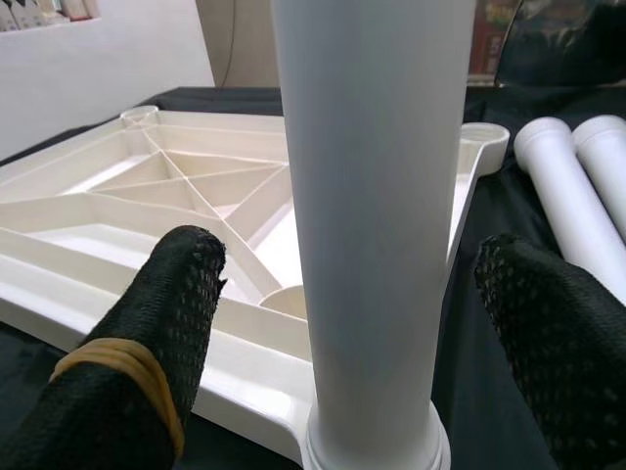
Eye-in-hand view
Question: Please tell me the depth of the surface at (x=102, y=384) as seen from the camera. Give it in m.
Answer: 0.054 m

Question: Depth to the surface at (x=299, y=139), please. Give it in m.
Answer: 0.081 m

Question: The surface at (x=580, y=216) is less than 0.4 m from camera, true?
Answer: Yep

